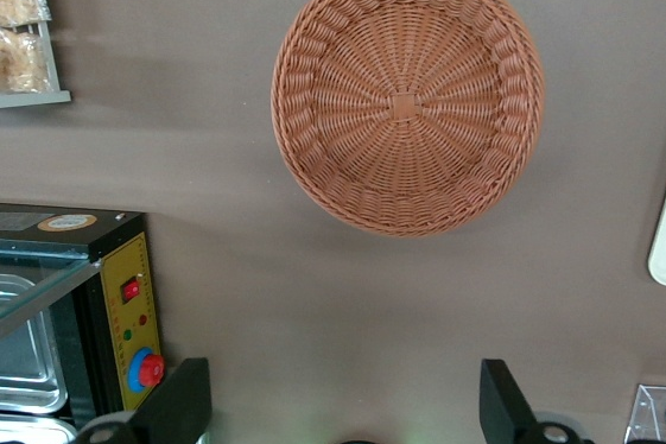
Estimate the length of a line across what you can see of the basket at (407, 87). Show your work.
True span ≈ 28.9 cm
Edge pixels: (272, 97), (543, 97)
Span in pixels = 543 - 272 = 271 px
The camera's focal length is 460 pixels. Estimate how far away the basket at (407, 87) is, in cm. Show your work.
Distance from the camera = focal length × true span / span in pixels = 460 × 28.9 / 271 = 49.1 cm
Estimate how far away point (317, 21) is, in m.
0.485
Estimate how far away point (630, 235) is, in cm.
58.4
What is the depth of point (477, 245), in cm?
60.2
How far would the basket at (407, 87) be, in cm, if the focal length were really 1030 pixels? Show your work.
Distance from the camera = focal length × true span / span in pixels = 1030 × 28.9 / 271 = 109.8 cm
